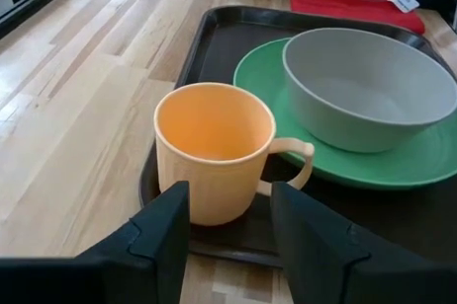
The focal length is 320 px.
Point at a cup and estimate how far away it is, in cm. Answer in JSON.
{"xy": [214, 120], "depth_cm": 27.2}
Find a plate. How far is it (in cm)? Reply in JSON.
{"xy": [428, 159], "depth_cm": 31.6}
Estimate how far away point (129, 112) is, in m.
0.369
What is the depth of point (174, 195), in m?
0.092
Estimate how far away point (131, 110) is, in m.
0.372
